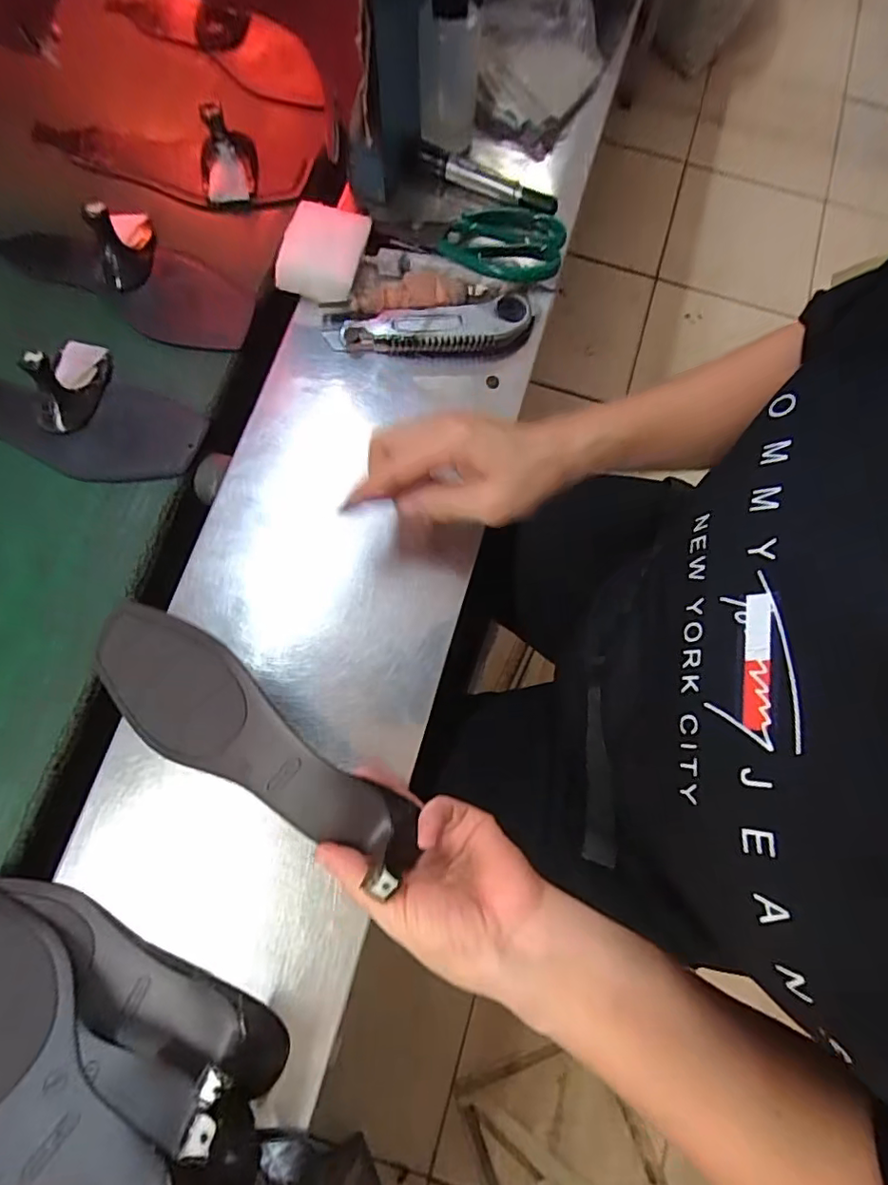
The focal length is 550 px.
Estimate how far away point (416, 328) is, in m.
0.433
